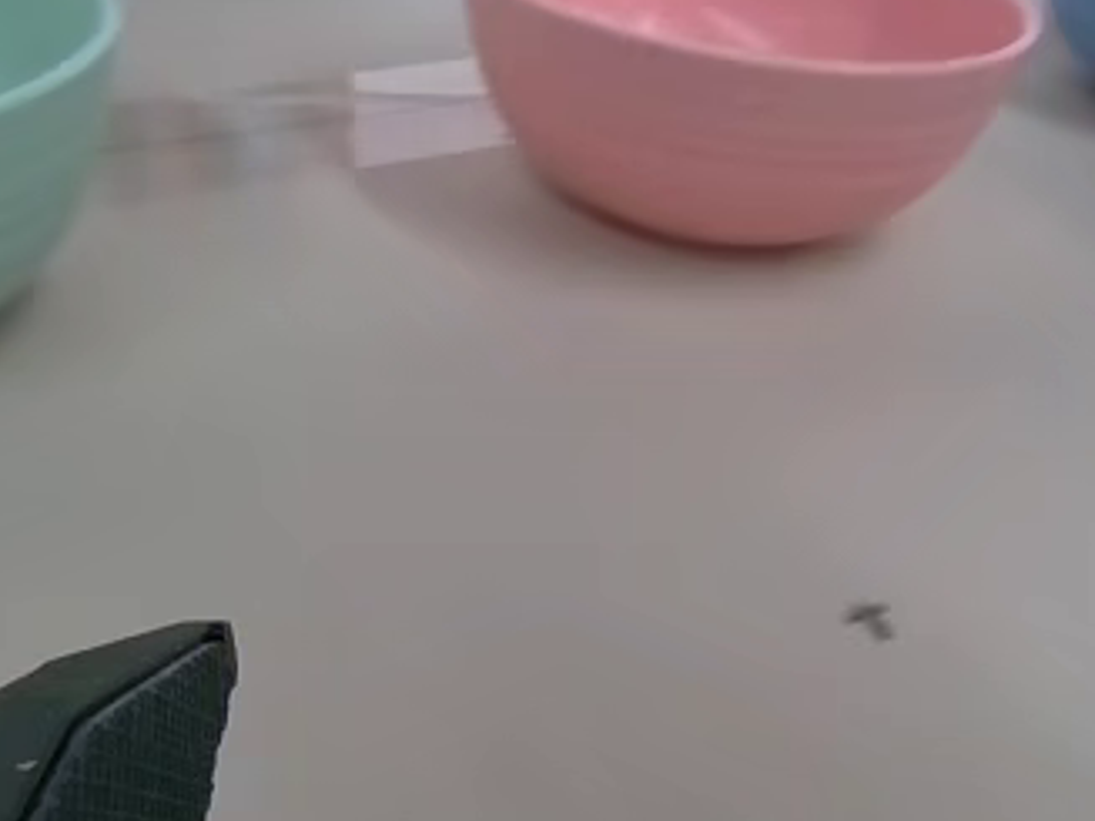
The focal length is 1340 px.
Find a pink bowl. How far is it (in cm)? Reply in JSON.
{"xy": [721, 72], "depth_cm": 27.0}
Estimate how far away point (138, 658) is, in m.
0.088
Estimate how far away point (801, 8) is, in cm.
37.9
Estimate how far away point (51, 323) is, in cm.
26.2
